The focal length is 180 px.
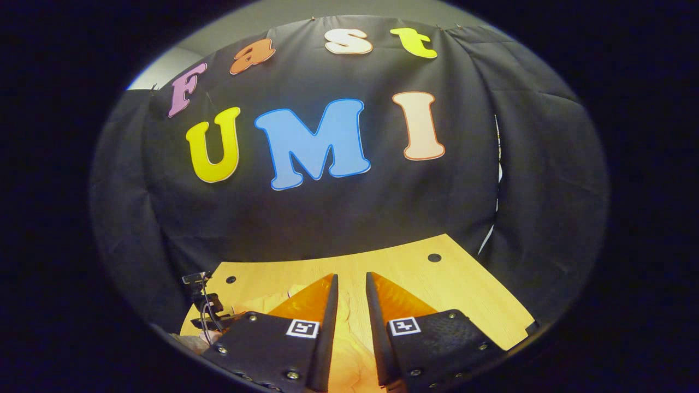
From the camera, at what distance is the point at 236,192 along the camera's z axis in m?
0.571

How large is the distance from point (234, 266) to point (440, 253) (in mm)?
906

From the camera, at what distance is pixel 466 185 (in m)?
0.639

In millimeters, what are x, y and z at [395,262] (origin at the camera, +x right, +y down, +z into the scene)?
(171, 265, 614)

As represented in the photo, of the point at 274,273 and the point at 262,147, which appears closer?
the point at 262,147

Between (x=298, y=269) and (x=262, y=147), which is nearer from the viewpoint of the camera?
(x=262, y=147)

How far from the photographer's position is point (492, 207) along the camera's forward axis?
67.3cm

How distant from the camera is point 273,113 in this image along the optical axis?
1.632ft

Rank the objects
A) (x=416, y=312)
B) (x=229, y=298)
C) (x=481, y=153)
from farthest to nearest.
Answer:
(x=481, y=153), (x=229, y=298), (x=416, y=312)

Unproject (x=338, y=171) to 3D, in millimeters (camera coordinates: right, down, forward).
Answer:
(-39, -115, 596)

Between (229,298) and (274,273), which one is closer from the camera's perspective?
(229,298)

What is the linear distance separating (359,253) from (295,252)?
0.890 ft

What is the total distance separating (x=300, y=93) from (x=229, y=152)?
0.358m

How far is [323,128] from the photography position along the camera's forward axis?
1.768ft

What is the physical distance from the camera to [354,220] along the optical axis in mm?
664

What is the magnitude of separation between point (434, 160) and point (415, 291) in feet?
1.745

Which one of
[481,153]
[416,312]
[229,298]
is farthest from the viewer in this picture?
[481,153]

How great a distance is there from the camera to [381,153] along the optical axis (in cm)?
58.8

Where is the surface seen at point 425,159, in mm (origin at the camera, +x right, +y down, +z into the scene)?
(285, -177, 602)

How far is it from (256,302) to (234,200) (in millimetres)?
439

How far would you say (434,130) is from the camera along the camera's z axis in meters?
0.560

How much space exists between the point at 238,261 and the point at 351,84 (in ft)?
3.176

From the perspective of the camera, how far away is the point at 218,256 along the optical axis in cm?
62.5
